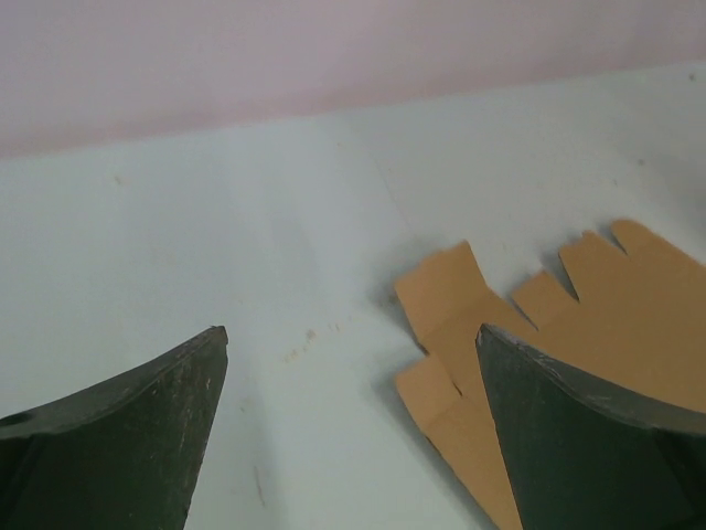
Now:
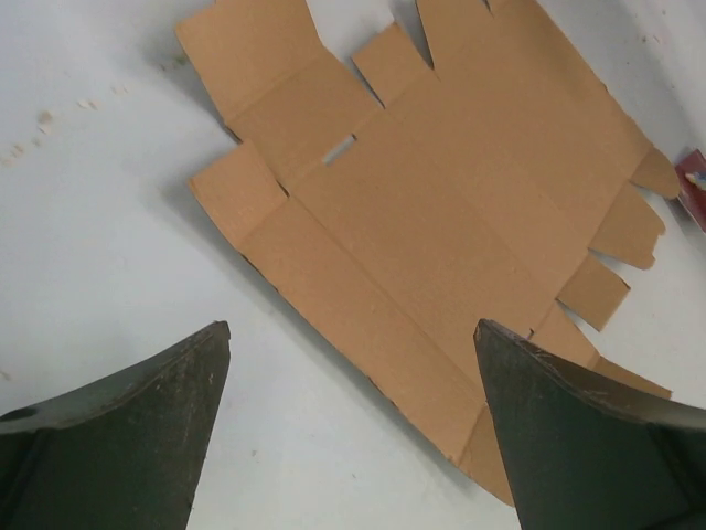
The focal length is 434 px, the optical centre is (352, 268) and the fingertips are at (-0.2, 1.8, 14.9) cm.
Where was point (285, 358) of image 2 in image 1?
out of view
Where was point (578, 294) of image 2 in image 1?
out of view
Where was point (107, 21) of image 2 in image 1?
[351, 278]
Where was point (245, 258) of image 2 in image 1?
[428, 440]
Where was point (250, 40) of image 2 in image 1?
[438, 287]
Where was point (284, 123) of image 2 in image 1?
[459, 341]
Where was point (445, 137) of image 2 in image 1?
[593, 354]
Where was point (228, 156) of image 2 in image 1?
[419, 363]
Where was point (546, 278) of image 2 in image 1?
out of view
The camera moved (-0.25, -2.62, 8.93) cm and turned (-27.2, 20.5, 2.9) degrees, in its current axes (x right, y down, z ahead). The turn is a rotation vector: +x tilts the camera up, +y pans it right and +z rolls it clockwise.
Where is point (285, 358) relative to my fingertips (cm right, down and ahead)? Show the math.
In image 1: out of view, so can't triangulate
Depth by eye ≈ 23.1 cm
Right of the camera = (x − centre x) × depth ÷ focal length = (285 − 352) × 23.1 ÷ 434 = -3.6 cm
Down from the camera = (y − centre y) × depth ÷ focal length = (358 − 268) × 23.1 ÷ 434 = 4.8 cm
From the fingertips = (right, down, depth) − fingertips = (-3.6, 4.8, 23.1) − (-0.2, 1.8, 14.9) = (-3.4, 3.0, 8.2) cm
Between the fingers? no
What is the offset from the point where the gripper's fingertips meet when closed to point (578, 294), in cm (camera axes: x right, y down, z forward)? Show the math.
In image 1: out of view, so can't triangulate
Depth by eye ≈ 30.0 cm
Right of the camera ≈ 15.9 cm
Down from the camera ≈ 1.8 cm
From the fingertips = (right, down, depth) − fingertips = (15.9, 1.8, 30.0) − (-0.2, 1.8, 14.9) = (16.1, 0.0, 15.1) cm
Between the fingers? no
